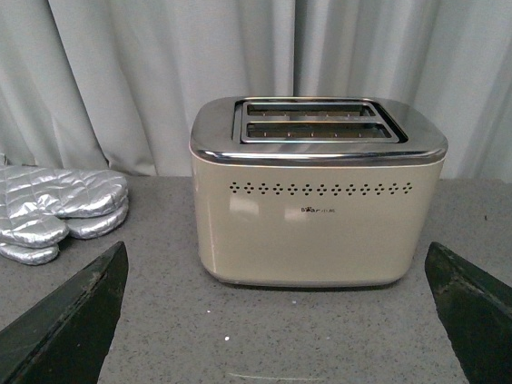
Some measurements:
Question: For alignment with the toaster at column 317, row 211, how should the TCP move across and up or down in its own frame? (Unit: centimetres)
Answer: right by 6.5 centimeters, then down by 13.7 centimeters

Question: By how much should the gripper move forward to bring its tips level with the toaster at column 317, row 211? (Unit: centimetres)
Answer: 20.3 centimeters

